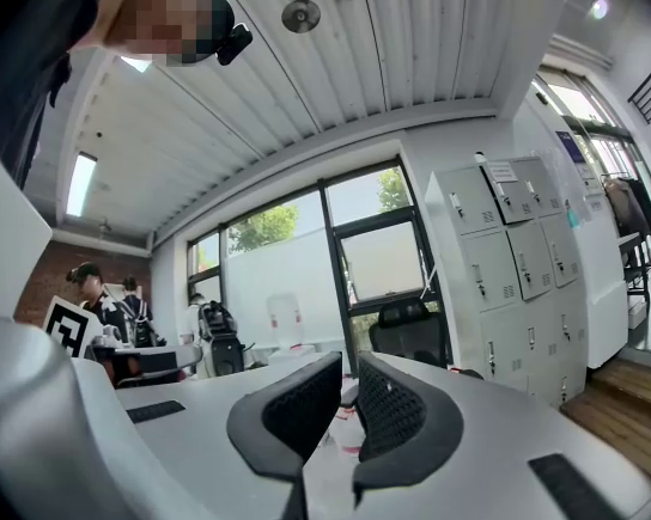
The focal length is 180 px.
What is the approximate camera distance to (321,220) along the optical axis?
6.715ft

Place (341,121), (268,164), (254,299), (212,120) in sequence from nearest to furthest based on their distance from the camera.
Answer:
(212,120) < (341,121) < (268,164) < (254,299)

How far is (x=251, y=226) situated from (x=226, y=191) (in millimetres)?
566

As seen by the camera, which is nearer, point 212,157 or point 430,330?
point 430,330

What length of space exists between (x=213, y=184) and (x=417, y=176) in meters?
2.503

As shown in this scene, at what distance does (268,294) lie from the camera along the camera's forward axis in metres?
2.153

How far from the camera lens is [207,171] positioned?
1.971 metres

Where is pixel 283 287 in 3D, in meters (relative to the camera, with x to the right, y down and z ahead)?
(-0.499, 0.320, 2.093)

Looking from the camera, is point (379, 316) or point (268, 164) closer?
point (379, 316)

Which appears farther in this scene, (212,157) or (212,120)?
(212,157)

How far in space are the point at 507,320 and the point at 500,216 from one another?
0.598 m

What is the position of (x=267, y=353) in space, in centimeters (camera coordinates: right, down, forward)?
(-73.4, 114.5, 205.5)

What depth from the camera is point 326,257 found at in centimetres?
195.0

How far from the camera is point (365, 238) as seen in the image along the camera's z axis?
6.174ft

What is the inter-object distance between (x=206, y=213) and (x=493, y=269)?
10.567ft

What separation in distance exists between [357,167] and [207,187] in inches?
79.78

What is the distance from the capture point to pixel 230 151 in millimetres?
1764

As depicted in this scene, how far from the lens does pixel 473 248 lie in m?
0.807

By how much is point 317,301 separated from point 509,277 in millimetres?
1661

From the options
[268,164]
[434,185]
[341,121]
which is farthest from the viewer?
[268,164]

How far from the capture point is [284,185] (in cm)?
207.7

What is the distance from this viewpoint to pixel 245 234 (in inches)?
96.92

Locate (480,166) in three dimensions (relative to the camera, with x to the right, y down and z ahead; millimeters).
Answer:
(963, -607, 835)
